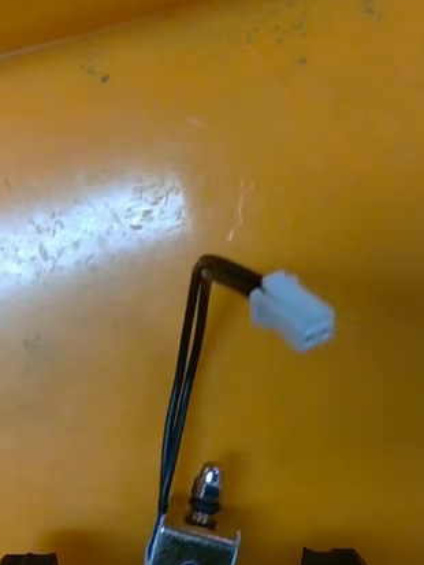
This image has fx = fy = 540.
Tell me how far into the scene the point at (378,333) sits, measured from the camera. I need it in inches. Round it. roughly 4 in
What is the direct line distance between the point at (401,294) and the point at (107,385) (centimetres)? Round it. roughly 6 cm
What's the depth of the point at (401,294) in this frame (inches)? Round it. roughly 4 in
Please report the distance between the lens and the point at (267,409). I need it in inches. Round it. roughly 4 in
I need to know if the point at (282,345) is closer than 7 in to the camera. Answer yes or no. yes
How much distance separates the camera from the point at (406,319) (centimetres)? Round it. roughly 10 cm
